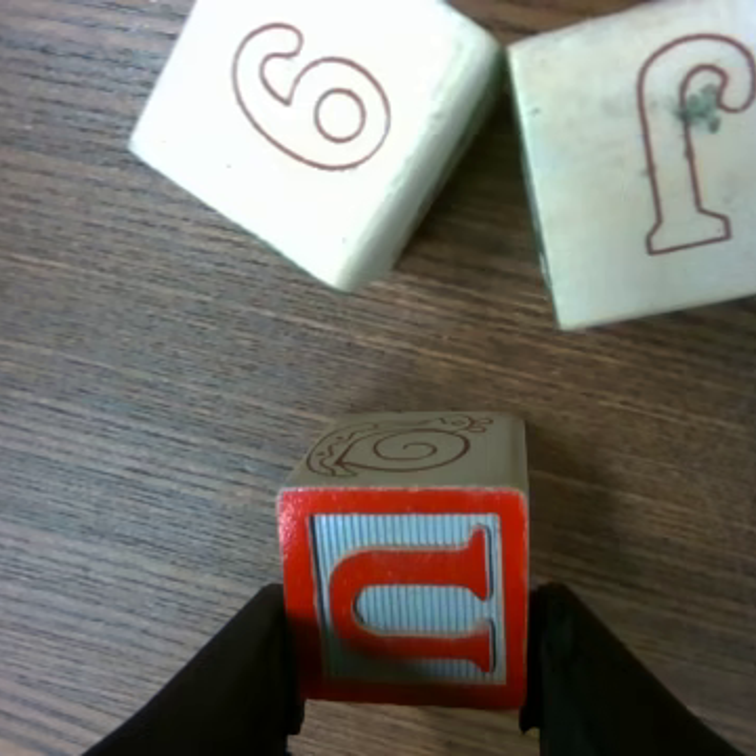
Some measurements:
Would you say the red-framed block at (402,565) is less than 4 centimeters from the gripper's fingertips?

Yes

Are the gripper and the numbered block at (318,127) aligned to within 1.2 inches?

No

